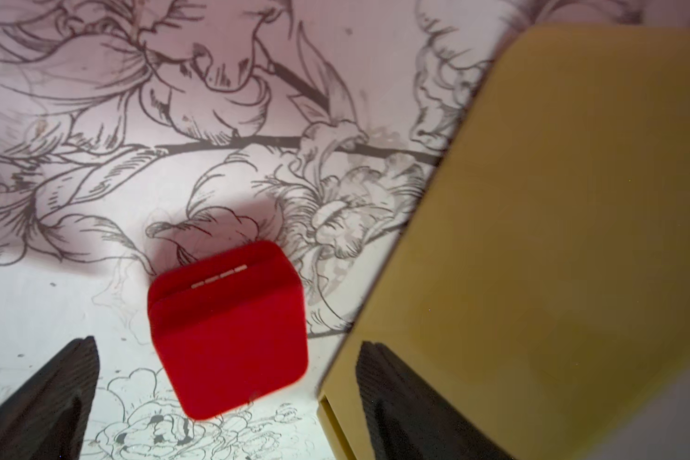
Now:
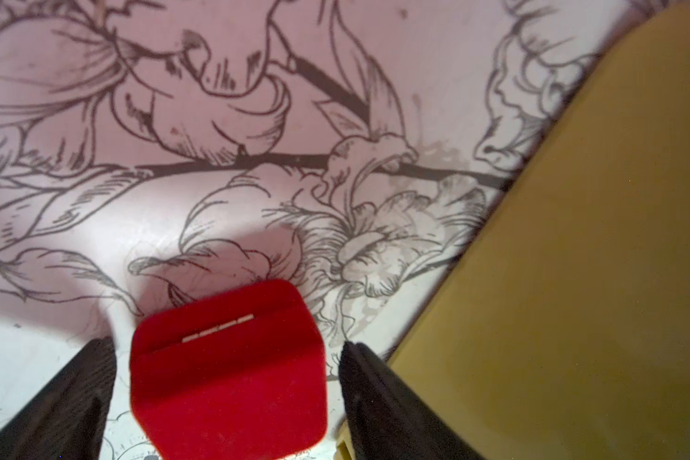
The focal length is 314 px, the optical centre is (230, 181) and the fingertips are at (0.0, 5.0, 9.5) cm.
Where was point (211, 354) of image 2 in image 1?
[213, 294]
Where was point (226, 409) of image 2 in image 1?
[227, 340]
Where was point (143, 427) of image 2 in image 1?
[160, 355]
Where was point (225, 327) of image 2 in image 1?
[224, 275]
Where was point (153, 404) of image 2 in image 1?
[169, 335]
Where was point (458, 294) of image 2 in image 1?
[408, 256]
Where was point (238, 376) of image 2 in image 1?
[237, 309]
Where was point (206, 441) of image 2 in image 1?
[211, 371]
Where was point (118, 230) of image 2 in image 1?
[139, 199]
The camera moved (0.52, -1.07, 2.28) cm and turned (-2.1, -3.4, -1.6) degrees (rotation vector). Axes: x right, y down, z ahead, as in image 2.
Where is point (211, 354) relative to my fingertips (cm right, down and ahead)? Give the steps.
Match in image 1: (213, 294)
Lens distortion: small
Without the rotation = (213, 294) rotated by (2.1, 3.4, 1.6) degrees = (229, 281)
Disparity in y = 281 − 354 = -73 px
Pixels from centre = 281 − 181 = 100 px
Depth = (focal length × move down − pixels from centre × move ahead) / disparity = (314 × (-1.07) − 100 × 2.28) / (-73) = (-335.98 − 228) / (-73) = -563.98 / (-73) = 7.7 cm
Right of the camera ≈ -0.5 cm
Down from the camera ≈ 4.0 cm
Offset = (right, down, depth) − fingertips = (-0.5, 4.0, 7.7) − (0.0, 5.0, 9.5) = (-0.5, -1.0, -1.8) cm
Between the fingers? maybe
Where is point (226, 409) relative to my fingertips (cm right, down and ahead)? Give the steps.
Match in image 1: (227, 340)
Lens distortion: small
Without the rotation = (227, 340) rotated by (2.1, 3.4, 1.6) degrees = (241, 326)
Disparity in y = 326 − 409 = -83 px
Pixels from centre = 326 − 181 = 145 px
Depth = (focal length × move down − pixels from centre × move ahead) / disparity = (314 × (-1.07) − 145 × 2.28) / (-83) = (-335.98 − 330.6) / (-83) = -666.58 / (-83) = 8.0 cm
Right of the camera ≈ -0.1 cm
Down from the camera ≈ 5.5 cm
Offset = (right, down, depth) − fingertips = (-0.1, 5.5, 8.0) − (0.0, 5.0, 9.5) = (-0.1, 0.5, -1.5) cm
Between the fingers? yes
